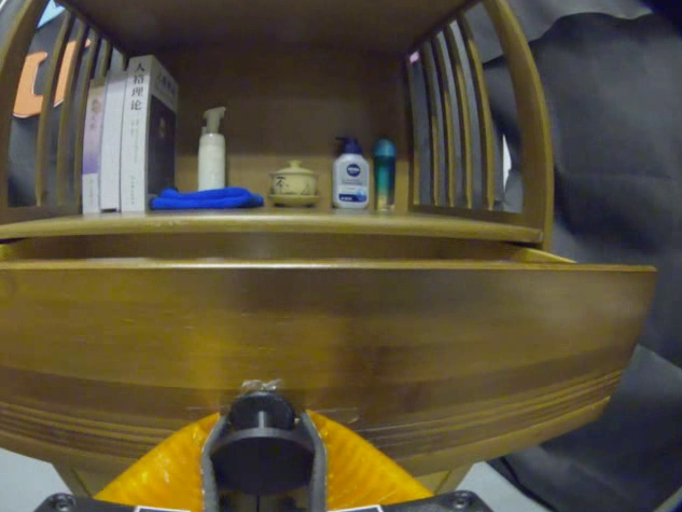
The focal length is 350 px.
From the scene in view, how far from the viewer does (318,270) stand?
0.118 m

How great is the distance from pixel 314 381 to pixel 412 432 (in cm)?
6.2

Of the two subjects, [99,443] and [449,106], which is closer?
[99,443]

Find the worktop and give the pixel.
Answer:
(259, 225)

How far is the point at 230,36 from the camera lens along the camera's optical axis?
488mm

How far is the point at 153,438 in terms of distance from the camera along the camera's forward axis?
0.115 metres

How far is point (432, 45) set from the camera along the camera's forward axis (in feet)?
1.571

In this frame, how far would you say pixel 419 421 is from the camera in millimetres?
142

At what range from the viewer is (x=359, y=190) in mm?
640

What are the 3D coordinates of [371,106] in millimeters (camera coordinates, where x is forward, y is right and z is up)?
(654, 77, 352)

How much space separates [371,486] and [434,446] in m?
0.088

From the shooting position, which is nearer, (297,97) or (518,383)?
(518,383)

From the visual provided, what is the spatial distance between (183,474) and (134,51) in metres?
0.738

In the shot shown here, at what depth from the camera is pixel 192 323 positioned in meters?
0.114

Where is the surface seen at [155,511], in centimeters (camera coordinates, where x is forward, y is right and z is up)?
(4.9, -3.8, -6.7)

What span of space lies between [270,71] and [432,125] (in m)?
0.339

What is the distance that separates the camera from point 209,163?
1.825 ft

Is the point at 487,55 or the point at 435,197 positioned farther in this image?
the point at 487,55

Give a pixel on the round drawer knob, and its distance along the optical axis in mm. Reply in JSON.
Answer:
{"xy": [261, 445], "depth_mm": 89}
